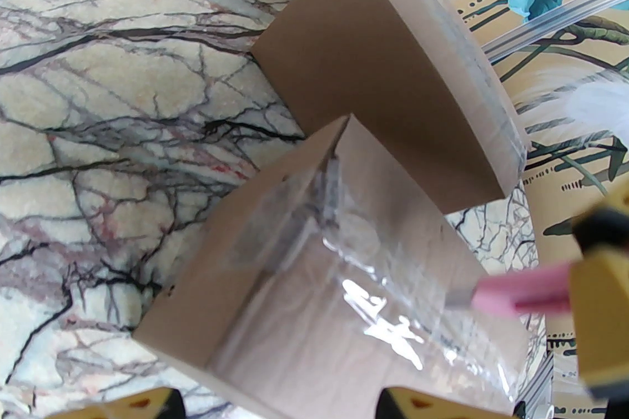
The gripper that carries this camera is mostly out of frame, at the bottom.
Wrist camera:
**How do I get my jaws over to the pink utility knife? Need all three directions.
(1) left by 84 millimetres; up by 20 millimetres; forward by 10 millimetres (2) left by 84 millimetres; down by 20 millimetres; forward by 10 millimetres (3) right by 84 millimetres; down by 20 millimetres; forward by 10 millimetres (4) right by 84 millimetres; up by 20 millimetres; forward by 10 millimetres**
(4) right by 84 millimetres; up by 20 millimetres; forward by 10 millimetres

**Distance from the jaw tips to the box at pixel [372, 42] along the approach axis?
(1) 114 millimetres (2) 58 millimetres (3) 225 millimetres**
(3) 225 millimetres

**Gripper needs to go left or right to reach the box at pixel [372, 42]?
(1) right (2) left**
(1) right

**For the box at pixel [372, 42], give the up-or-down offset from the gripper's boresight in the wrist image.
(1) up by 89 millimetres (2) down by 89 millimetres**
(1) up by 89 millimetres

